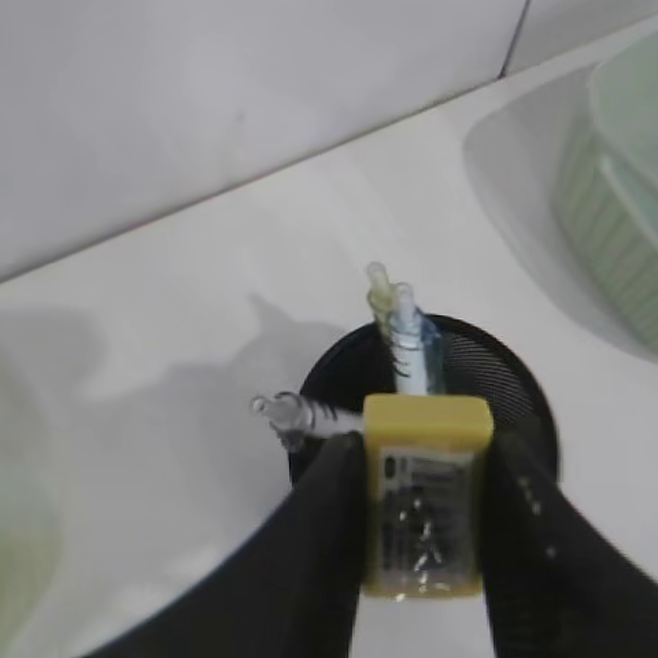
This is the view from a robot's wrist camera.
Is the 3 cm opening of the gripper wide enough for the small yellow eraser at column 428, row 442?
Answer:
Yes
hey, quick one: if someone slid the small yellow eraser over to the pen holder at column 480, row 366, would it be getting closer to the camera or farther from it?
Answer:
Farther
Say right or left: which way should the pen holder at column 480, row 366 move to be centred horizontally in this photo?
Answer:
Left
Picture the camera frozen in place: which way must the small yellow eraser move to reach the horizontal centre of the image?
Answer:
Left
